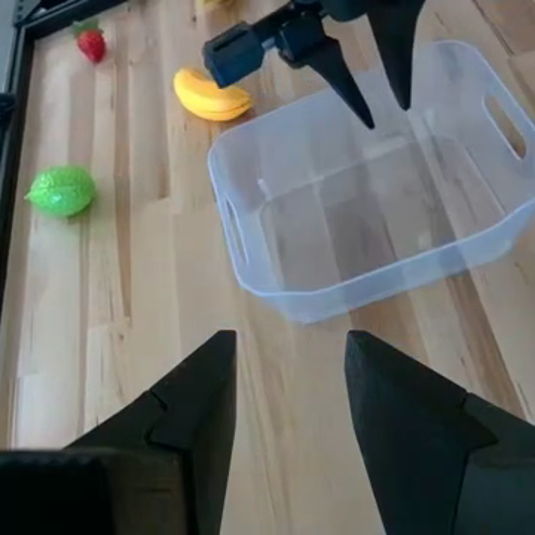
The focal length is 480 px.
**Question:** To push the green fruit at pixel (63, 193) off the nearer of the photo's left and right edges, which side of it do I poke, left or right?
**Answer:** Right.

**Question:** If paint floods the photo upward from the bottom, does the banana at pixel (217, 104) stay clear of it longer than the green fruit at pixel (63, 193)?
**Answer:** Yes.

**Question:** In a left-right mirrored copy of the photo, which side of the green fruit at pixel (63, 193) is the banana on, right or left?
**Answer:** Left.

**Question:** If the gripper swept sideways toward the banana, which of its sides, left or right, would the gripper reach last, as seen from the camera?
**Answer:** Left.

